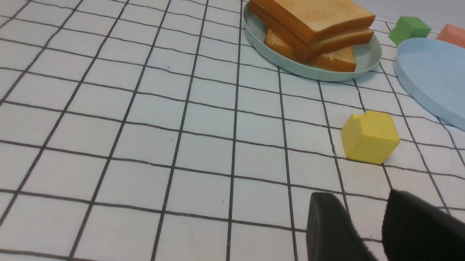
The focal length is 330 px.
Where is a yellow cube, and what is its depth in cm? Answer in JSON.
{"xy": [370, 137], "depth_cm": 28.1}
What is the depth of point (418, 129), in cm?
35.7
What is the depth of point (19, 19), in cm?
33.8
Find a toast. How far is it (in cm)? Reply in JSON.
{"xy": [316, 21], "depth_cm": 35.9}
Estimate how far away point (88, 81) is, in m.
0.298
